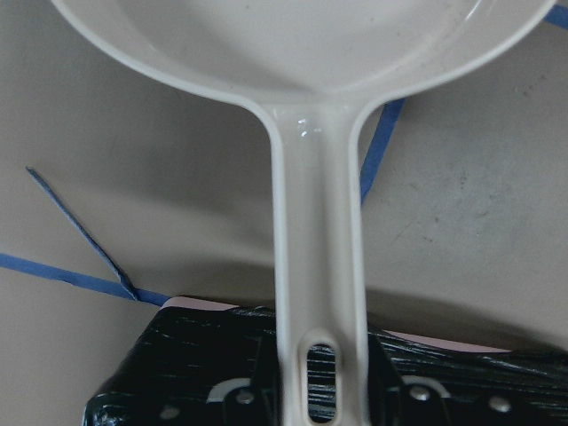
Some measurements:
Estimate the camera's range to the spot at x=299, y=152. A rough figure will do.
15 centimeters
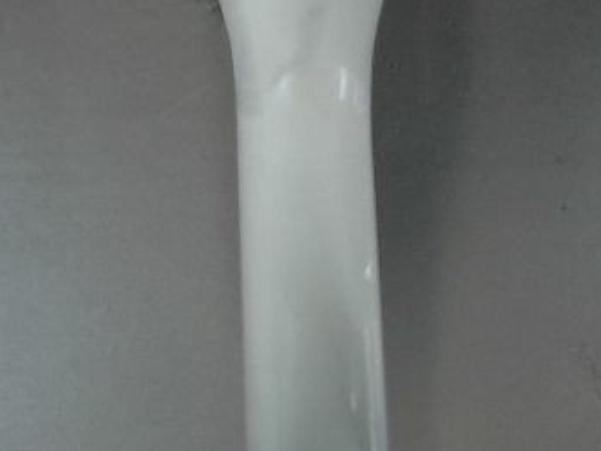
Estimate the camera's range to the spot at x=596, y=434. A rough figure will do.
29 centimeters
